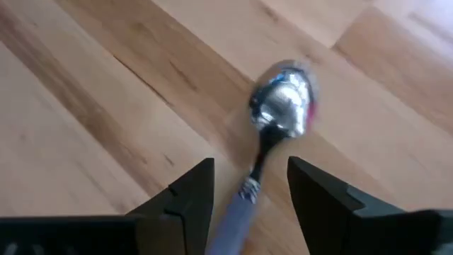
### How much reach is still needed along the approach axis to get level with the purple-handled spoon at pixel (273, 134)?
That'd be 2.1 centimeters.

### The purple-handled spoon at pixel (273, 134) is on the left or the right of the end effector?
Easy: right.

